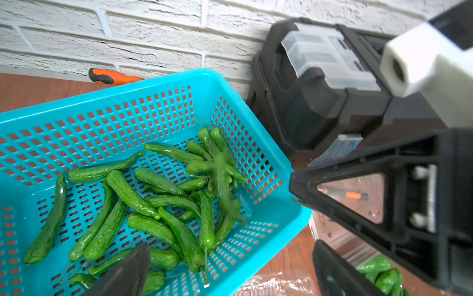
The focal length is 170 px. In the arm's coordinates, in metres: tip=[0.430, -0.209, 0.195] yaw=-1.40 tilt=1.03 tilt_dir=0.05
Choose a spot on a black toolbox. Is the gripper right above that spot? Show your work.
Black toolbox: pixel (308, 103)
Where the gripper would land: (212, 251)
Offset right in the picture ≈ 0.090 m
Offset up in the picture ≈ 0.138 m
Picture right, in the arm's axes = (cos(yaw), sin(yaw)) = (cos(-1.40), sin(-1.40)) = (0.170, -0.985)
Picture up, in the arm's axes = (-sin(yaw), cos(yaw)) = (0.985, 0.170)
Move = offset right × picture right + offset up × picture up = 0.090 × (0.170, -0.985) + 0.138 × (0.985, 0.170) = (0.151, -0.065) m
Goal = tip + move = (0.430, -0.209) + (0.151, -0.065) = (0.581, -0.274) m
Length of the move = √(0.151² + (-0.065)²) = 0.164 m
Lined up (within 0.02 m)? 0.164 ≥ 0.02, so no
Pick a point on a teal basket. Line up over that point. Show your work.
Teal basket: pixel (89, 130)
Where the gripper would land: (212, 251)
Offset right in the picture ≈ -0.177 m
Offset up in the picture ≈ 0.130 m
Picture right, in the arm's axes = (cos(yaw), sin(yaw)) = (cos(-1.40), sin(-1.40)) = (0.170, -0.985)
Picture up, in the arm's axes = (-sin(yaw), cos(yaw)) = (0.985, 0.170)
Move = offset right × picture right + offset up × picture up = -0.177 × (0.170, -0.985) + 0.130 × (0.985, 0.170) = (0.098, 0.196) m
Goal = tip + move = (0.430, -0.209) + (0.098, 0.196) = (0.528, -0.013) m
Length of the move = √(0.098² + 0.196²) = 0.219 m
Already lined up (within 0.02 m)? 0.219 ≥ 0.02, so no
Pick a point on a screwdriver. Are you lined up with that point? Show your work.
Screwdriver: pixel (99, 75)
Where the gripper would land: (212, 251)
Offset right in the picture ≈ -0.252 m
Offset up in the picture ≈ 0.293 m
Picture right, in the arm's axes = (cos(yaw), sin(yaw)) = (cos(-1.40), sin(-1.40)) = (0.170, -0.985)
Picture up, in the arm's axes = (-sin(yaw), cos(yaw)) = (0.985, 0.170)
Move = offset right × picture right + offset up × picture up = -0.252 × (0.170, -0.985) + 0.293 × (0.985, 0.170) = (0.246, 0.298) m
Goal = tip + move = (0.430, -0.209) + (0.246, 0.298) = (0.676, 0.089) m
Length of the move = √(0.246² + 0.298²) = 0.386 m
Lined up (within 0.02 m)? 0.386 ≥ 0.02, so no
